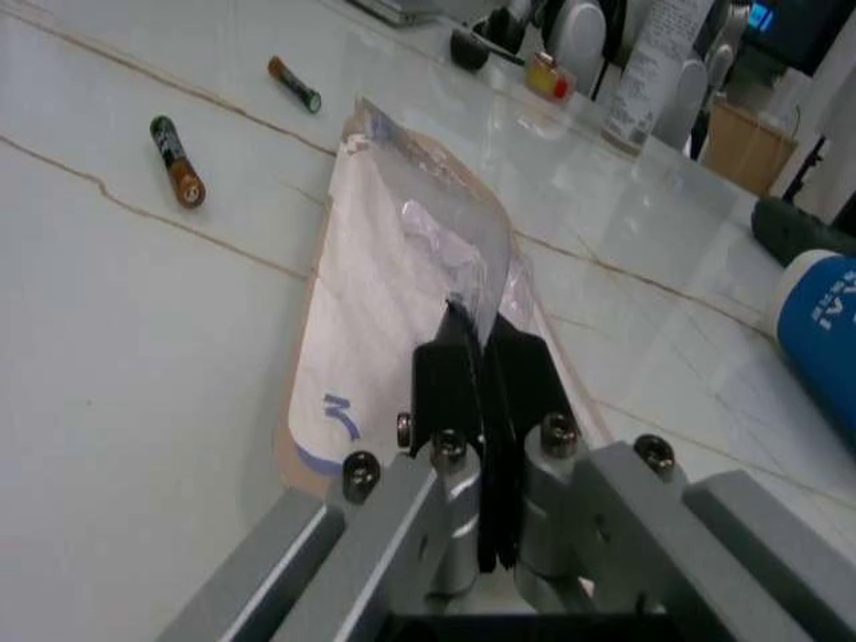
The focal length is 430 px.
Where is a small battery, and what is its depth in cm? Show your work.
Pixel: (310, 99)
Edge pixels: (269, 60), (320, 108)
Size in pixels = sqrt((320 - 269)^2 + (108 - 60)^2) = 70 px
Actual size: about 4.3 cm
Depth = focal length * actual size / size in pixels = 430 * 4.3 / 70 = 26.4 cm
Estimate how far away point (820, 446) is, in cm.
21.8
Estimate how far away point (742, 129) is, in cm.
167.2
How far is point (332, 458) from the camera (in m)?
0.12
